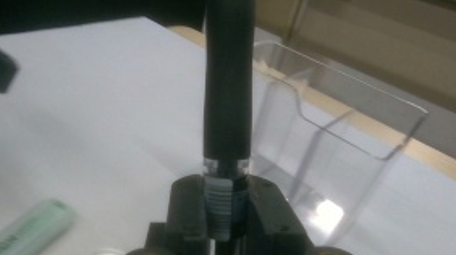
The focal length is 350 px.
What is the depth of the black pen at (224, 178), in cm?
9.2
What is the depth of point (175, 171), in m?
0.298
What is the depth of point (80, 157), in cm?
29.3
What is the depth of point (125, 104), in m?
0.371
